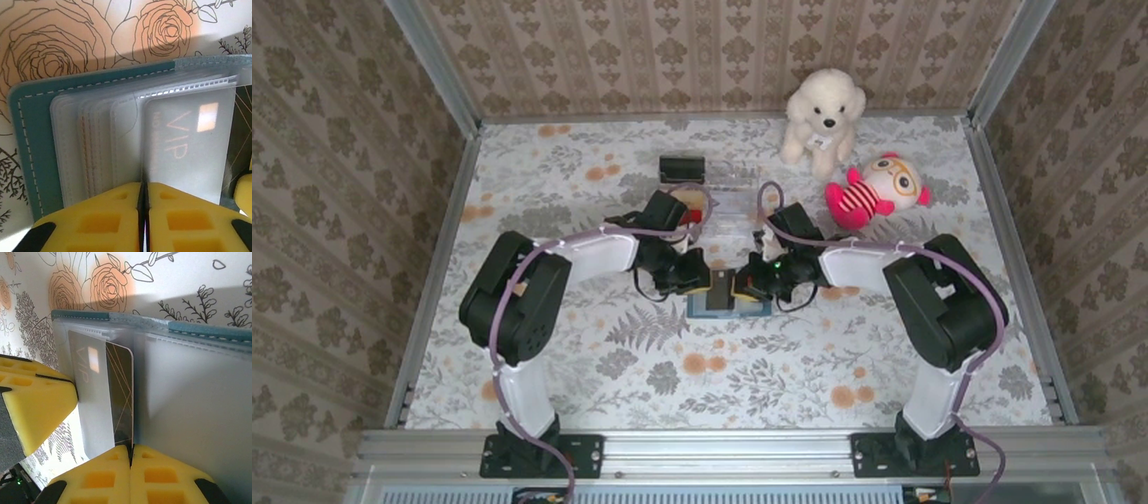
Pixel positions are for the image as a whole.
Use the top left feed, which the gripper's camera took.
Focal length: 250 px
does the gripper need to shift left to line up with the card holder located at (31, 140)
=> Yes
